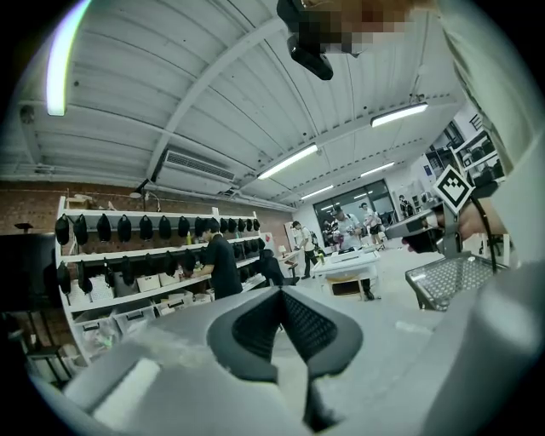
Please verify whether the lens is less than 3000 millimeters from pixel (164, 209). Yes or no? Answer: Yes.
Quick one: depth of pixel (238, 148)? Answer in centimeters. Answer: I'd estimate 192.8 centimeters.
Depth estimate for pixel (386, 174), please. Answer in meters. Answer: Maybe 3.894 meters.
